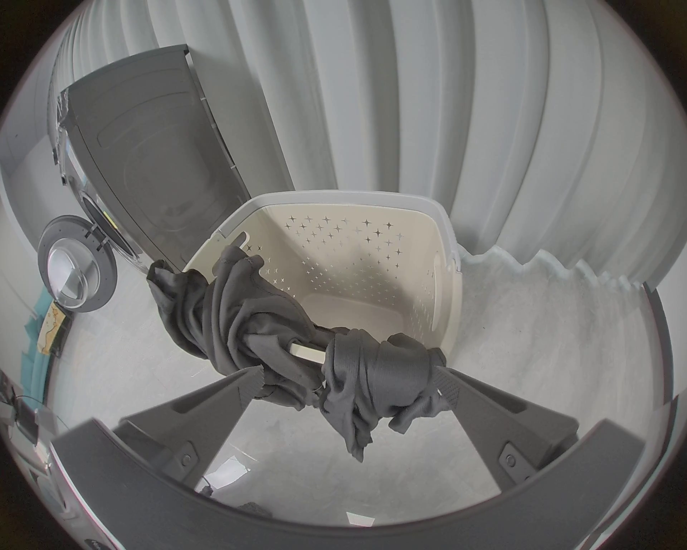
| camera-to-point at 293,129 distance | 434 millimetres |
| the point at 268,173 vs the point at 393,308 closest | The point at 393,308 |
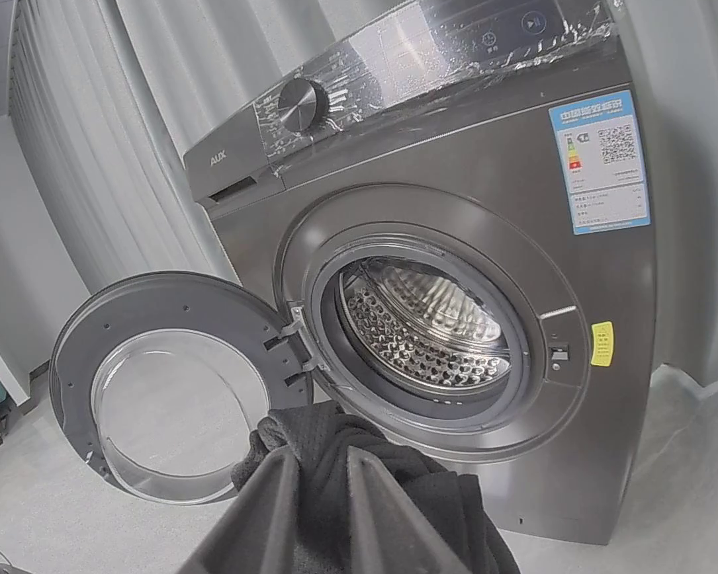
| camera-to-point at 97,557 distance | 720 millimetres |
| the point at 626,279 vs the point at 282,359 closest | The point at 626,279 |
